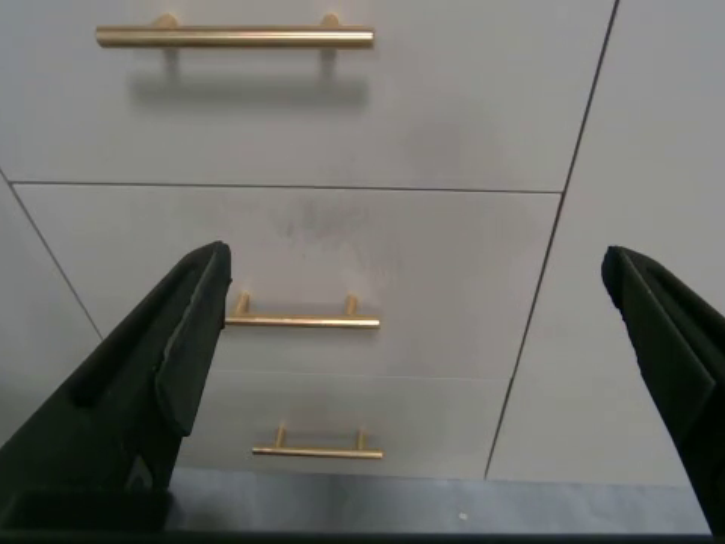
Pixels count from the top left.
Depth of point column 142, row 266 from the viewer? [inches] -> 16.1 inches
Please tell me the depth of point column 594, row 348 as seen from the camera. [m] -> 0.460 metres
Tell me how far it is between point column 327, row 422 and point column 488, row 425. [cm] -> 18.7 centimetres
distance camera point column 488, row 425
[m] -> 0.564 metres
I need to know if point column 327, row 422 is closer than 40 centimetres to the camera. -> no
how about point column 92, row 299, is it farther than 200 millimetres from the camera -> yes
